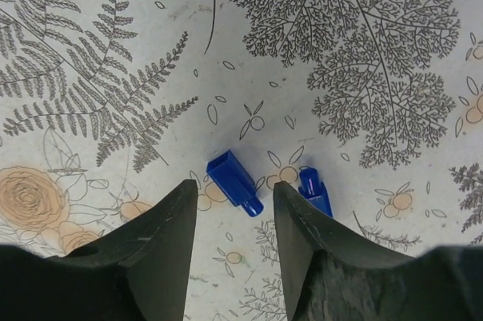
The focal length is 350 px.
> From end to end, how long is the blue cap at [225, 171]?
about 35 millimeters
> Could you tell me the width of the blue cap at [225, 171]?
about 15 millimeters
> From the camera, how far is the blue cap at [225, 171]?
about 162 millimeters
